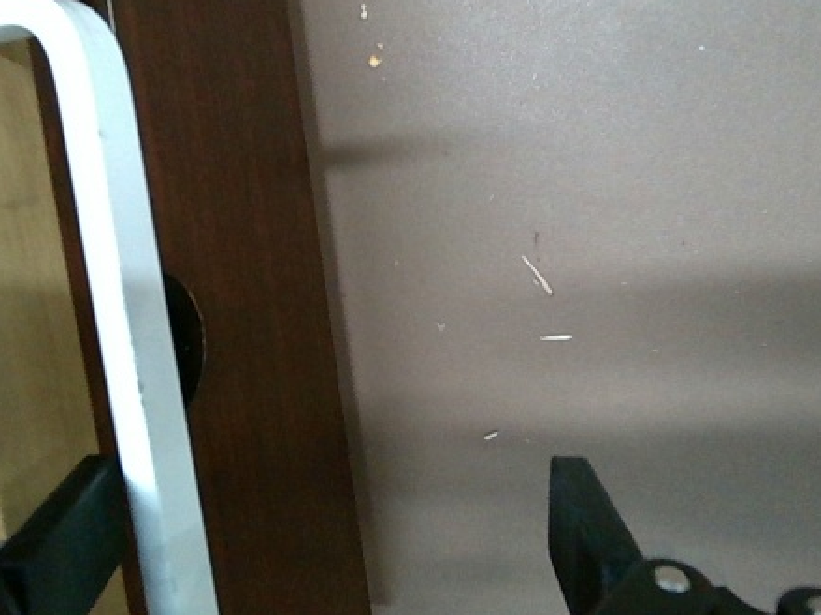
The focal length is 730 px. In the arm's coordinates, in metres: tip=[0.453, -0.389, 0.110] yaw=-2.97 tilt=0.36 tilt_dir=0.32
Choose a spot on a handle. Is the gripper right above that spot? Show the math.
Handle: at (81, 47)
Where the gripper would land: (465, 321)
Offset right in the image ≈ -0.035 m
Offset up in the image ≈ 0.095 m
Image right, in the arm's axes = (cos(yaw), sin(yaw)) = (cos(-2.97), sin(-2.97)) = (-0.985, -0.171)
Image up, in the arm's axes = (-sin(yaw), cos(yaw)) = (0.171, -0.985)
Move = offset right · image right + offset up · image up = -0.035 · (-0.985, -0.171) + 0.095 · (0.171, -0.985) = (0.051, -0.088) m
New position = tip + move = (0.453, -0.389) + (0.051, -0.088) = (0.504, -0.477) m
Length of the move = √(0.051² + (-0.088)²) = 0.102 m
Lined up (within 0.02 m)? 0.102 ≥ 0.02, so no
